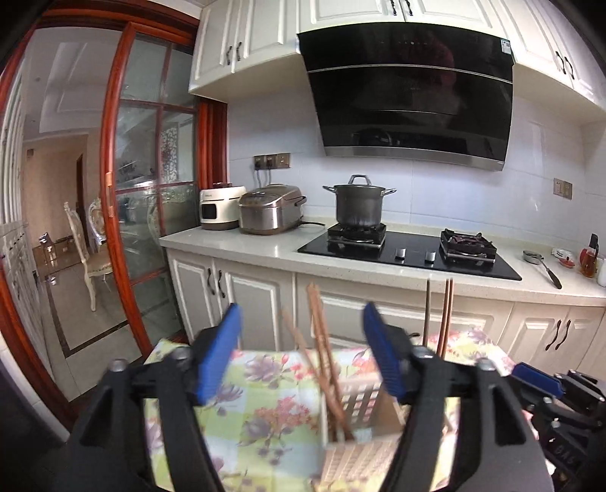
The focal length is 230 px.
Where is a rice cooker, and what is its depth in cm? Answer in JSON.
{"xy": [271, 210], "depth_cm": 101.4}
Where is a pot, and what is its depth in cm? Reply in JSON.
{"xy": [358, 201], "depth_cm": 83.4}
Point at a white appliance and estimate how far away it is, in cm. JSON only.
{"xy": [219, 208], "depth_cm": 112.6}
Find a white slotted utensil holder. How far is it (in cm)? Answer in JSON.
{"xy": [360, 408], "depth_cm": 22.4}
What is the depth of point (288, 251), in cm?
83.7
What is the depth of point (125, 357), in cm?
119.6
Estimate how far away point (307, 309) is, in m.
0.800
